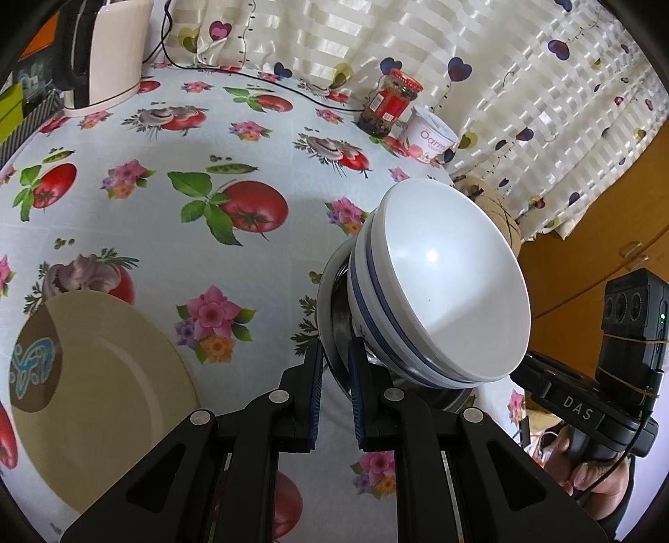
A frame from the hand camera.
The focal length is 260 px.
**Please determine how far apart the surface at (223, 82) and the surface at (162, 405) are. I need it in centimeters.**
48.5 cm.

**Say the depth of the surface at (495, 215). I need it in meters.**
0.590 m.

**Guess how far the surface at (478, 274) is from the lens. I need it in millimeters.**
143 mm.

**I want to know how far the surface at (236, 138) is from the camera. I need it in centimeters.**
26.3 cm.

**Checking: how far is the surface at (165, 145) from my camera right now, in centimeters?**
21.3 cm.

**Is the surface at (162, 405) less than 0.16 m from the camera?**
Yes.

